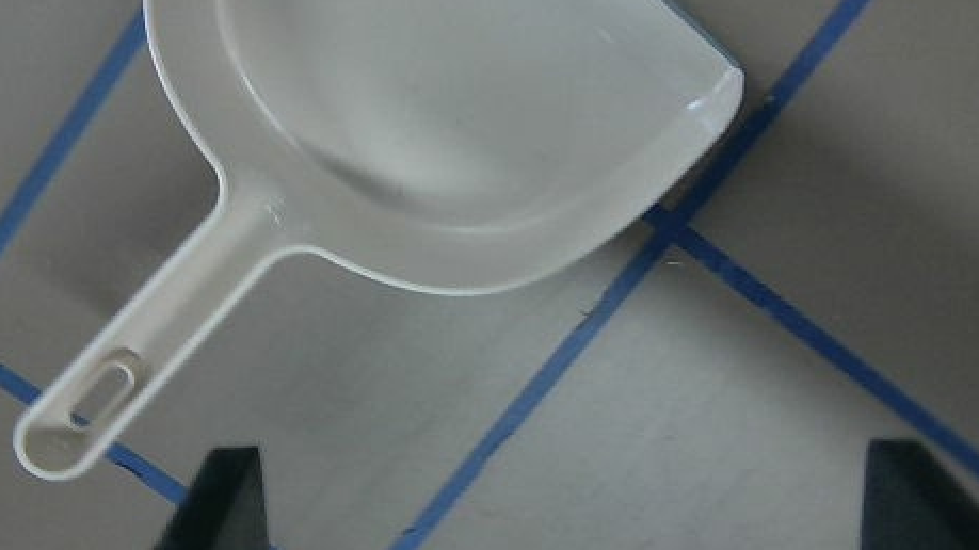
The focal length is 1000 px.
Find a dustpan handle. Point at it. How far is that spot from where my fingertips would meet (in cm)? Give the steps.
Where the fingertips would meet: at (562, 452), depth ≈ 15.9 cm
Dustpan handle: at (82, 414), depth ≈ 40.2 cm
Forward = object depth − fingertip depth = 40.2 − 15.9 = 24.3 cm
Right of the fingertips ≈ -17.6 cm
Down from the fingertips ≈ 4.4 cm
Distance = √(forward² + right² + down²) = √(24.3² + (-17.6)² + 4.4²) = 30.3 cm
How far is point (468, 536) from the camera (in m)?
0.477
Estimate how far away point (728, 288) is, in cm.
45.2
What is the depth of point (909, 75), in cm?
43.2
